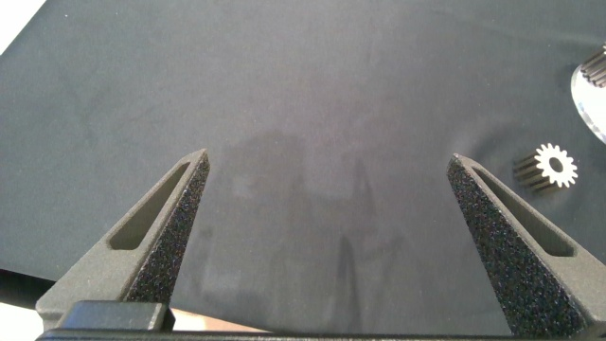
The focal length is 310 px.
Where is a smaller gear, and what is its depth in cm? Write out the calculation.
Location: (543, 170)
Opposite edges: (533, 153), (557, 187)
Apparent span = √((557 − 533)² + (187 − 153)²) = 42 px
Real span ≈ 3.5 cm
Distance = focal length × real span ÷ apparent span = 310 × 3.5 ÷ 42 = 25.8 cm
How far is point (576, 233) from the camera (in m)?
0.28
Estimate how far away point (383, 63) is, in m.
0.30
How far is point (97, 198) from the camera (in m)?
0.21
